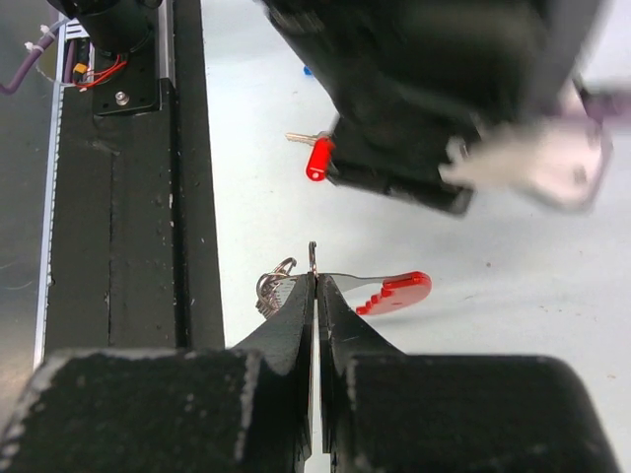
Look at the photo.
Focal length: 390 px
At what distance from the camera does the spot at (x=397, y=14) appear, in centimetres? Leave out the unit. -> 12.6
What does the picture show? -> A black gripper holds a thin metal piece over a white surface, with a red-handled item, a small key-like object with a red part, a blurry dark device and a black rail around it.
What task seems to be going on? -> The gripper seems to be picking up or moving a small metal item with a red handle.
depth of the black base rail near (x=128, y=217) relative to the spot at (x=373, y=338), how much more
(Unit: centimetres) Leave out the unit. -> 29.0
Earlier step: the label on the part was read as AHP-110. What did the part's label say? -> AHP-110
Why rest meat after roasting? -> So it keeps more of its juices
